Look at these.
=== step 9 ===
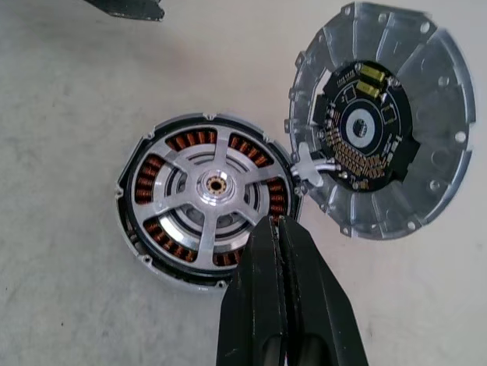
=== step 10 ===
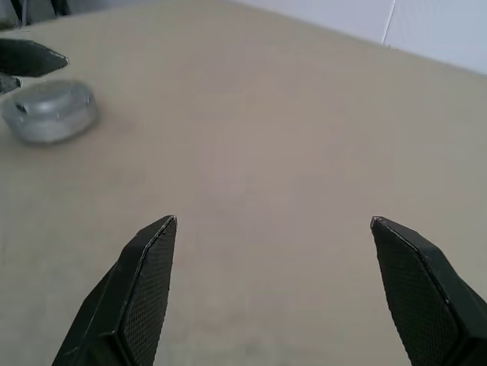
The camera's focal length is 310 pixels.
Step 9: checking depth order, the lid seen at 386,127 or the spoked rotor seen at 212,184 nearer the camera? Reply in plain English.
Looks like the lid.
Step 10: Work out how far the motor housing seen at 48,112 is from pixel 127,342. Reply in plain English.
My estimate is 324 millimetres.
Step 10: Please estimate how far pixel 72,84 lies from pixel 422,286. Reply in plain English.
Straight line: 383 millimetres.
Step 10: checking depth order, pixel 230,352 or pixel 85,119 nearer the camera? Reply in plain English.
Pixel 230,352 sits closer.
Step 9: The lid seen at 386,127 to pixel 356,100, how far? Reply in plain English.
It's about 17 millimetres.
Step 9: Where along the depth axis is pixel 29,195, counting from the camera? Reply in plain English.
Roughly 138 millimetres from the viewpoint.
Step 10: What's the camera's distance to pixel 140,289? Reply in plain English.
The depth is 71 millimetres.
